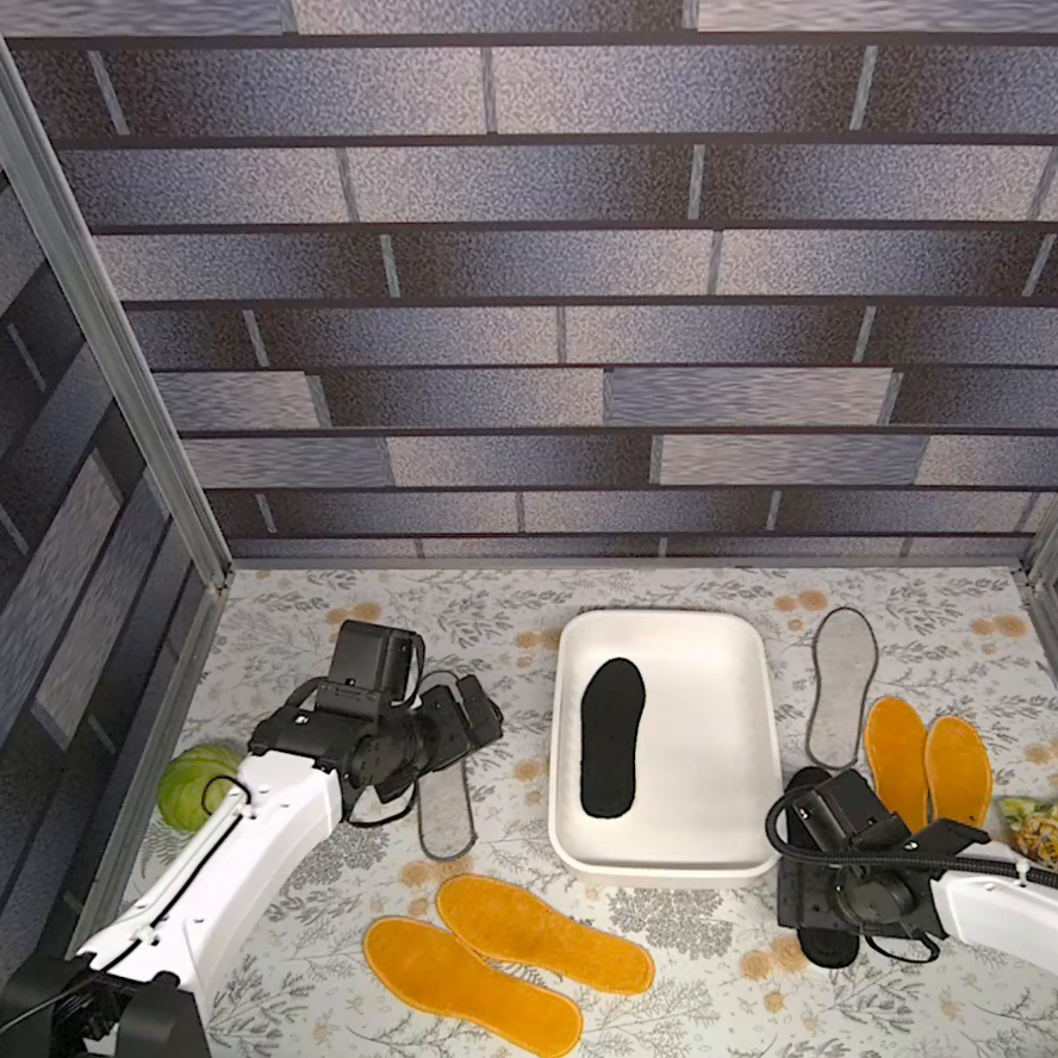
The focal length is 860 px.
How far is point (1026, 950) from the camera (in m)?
0.566
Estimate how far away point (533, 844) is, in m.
0.964
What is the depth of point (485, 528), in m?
1.235
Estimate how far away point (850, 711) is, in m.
1.071
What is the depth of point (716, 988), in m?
0.862
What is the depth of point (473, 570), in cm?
123.4
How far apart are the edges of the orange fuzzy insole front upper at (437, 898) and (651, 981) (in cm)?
23.8
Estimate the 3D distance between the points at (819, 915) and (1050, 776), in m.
0.408
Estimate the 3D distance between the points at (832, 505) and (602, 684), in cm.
42.3
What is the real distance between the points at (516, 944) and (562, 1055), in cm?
11.6
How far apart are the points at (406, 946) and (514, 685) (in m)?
0.350
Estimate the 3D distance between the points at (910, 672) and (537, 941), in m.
0.591
